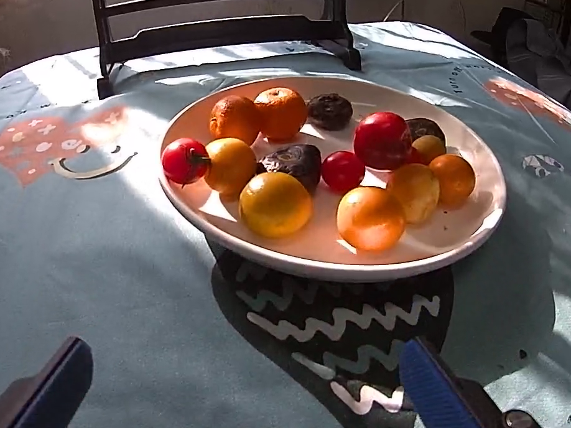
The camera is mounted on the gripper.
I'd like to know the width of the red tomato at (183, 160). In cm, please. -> 2.8 cm.
